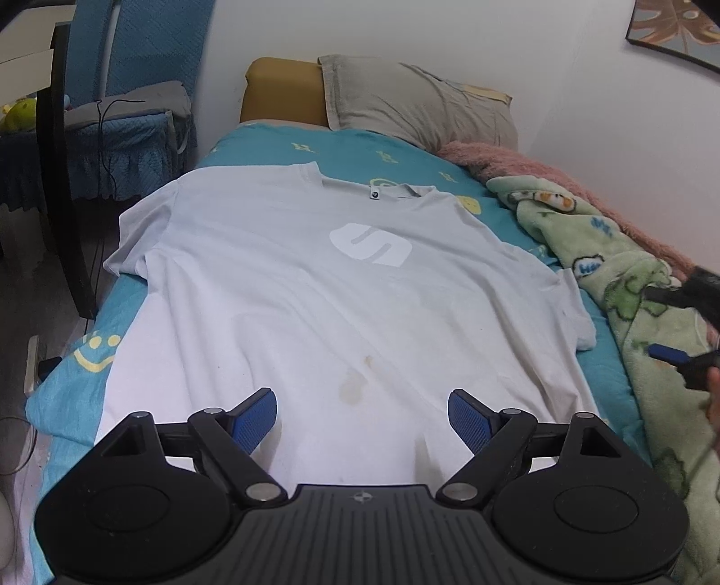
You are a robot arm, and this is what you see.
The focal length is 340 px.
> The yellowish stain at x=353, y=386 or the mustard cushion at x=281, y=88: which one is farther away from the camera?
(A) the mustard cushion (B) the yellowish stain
(A) the mustard cushion
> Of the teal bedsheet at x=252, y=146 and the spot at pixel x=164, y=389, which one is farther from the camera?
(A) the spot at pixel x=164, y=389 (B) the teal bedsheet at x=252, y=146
(B) the teal bedsheet at x=252, y=146
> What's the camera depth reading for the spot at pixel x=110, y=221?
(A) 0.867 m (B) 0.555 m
(A) 0.867 m
